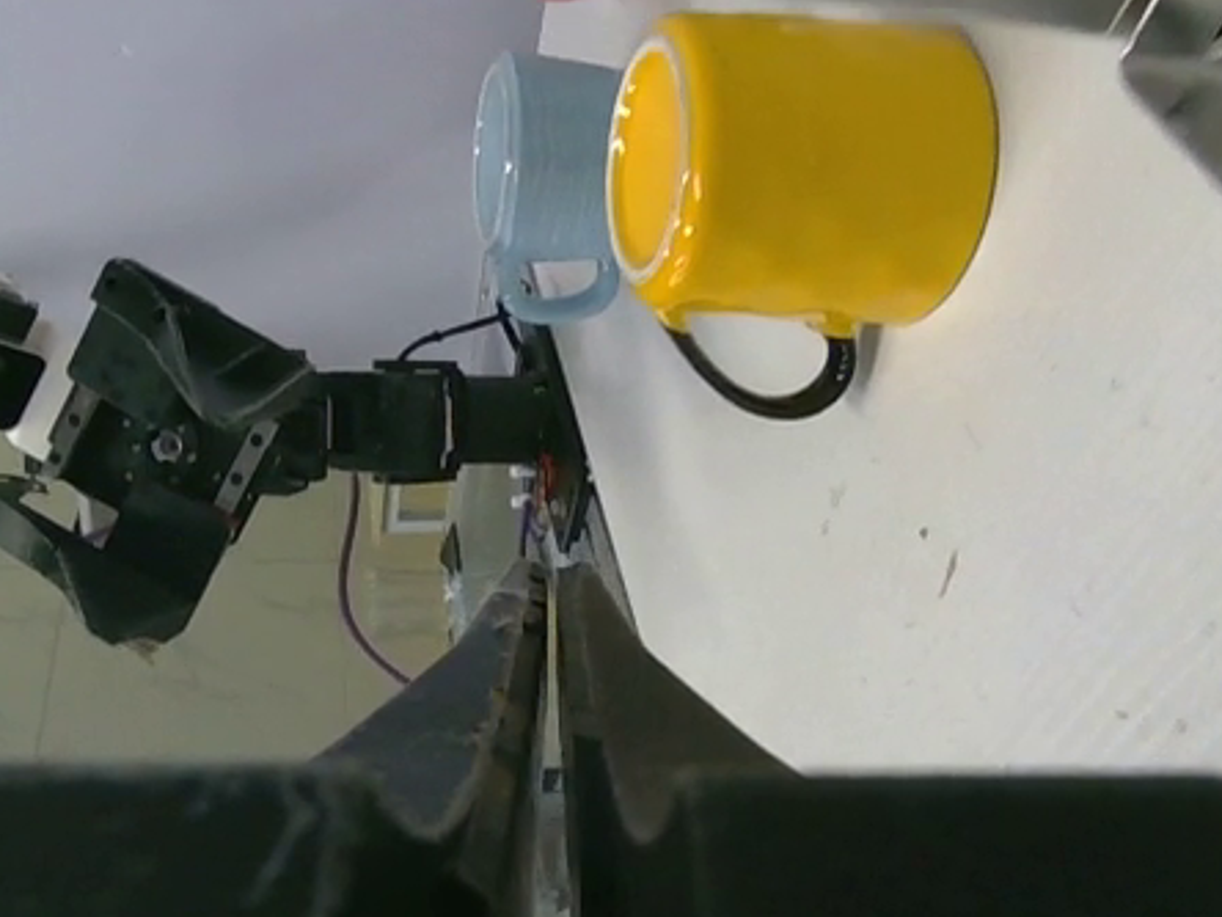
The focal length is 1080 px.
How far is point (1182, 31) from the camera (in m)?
0.140
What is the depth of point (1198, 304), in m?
0.222
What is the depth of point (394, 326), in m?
1.072
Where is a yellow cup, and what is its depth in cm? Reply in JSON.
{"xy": [799, 161], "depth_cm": 27.4}
